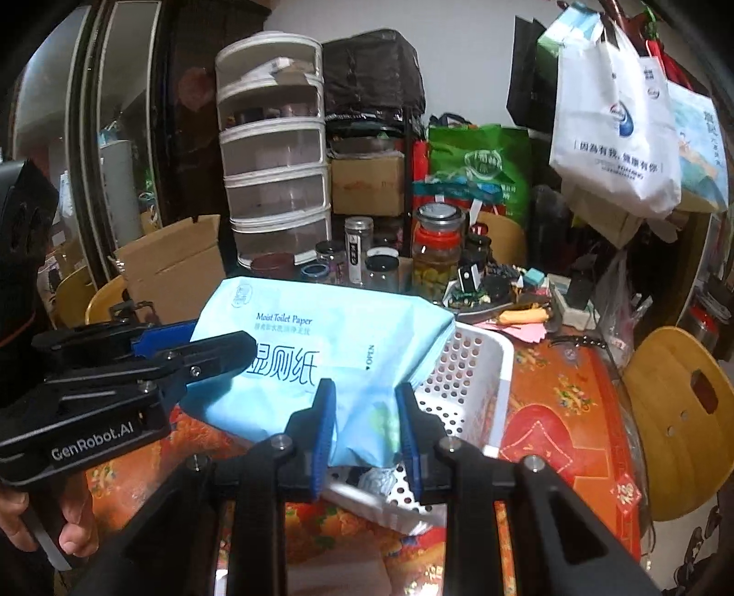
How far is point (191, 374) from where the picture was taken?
0.102 metres
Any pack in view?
Yes
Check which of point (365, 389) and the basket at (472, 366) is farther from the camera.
The basket at (472, 366)
